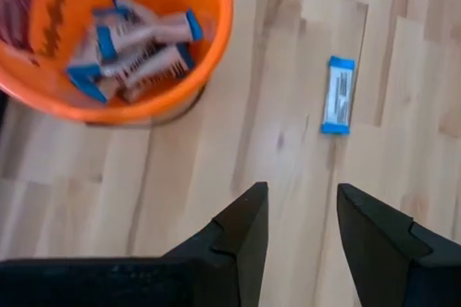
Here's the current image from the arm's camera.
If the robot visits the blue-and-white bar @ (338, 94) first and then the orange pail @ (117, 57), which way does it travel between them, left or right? left
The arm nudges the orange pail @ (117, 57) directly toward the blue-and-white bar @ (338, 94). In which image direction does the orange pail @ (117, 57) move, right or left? right
